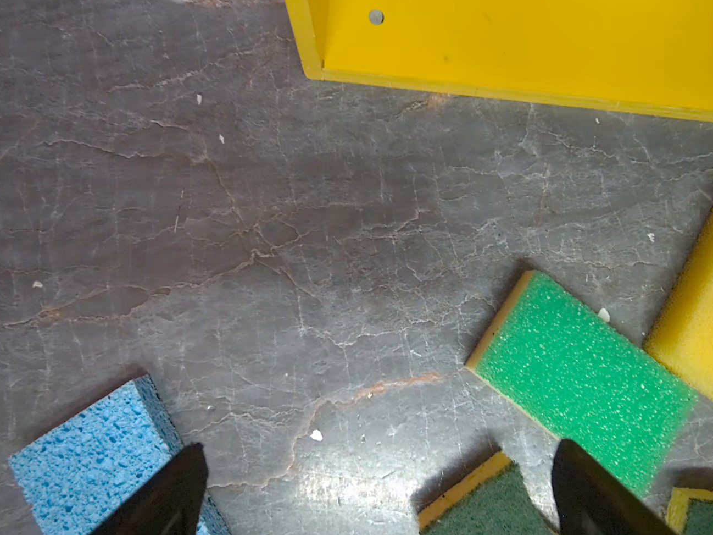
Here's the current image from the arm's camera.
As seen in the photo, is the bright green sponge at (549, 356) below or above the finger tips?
above
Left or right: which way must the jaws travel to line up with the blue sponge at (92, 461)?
left
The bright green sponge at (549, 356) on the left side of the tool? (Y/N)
N
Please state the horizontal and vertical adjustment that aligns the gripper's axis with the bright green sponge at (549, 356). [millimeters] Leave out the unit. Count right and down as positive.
(97, 57)
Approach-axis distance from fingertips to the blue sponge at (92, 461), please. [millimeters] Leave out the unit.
70
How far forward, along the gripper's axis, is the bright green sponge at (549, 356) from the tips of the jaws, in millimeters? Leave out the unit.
101
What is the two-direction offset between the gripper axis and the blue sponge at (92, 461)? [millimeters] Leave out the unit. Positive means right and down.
(-156, 99)
